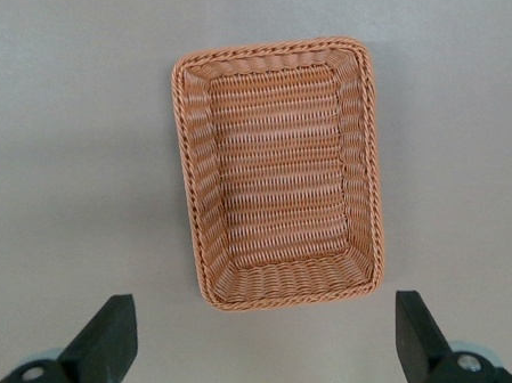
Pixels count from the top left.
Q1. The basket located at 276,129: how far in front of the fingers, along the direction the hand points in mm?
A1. 446 millimeters

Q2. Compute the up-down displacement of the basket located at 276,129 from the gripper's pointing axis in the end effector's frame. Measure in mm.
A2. up by 23 millimeters

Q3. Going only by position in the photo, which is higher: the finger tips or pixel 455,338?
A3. the finger tips

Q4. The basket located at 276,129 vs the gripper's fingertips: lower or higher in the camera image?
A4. higher

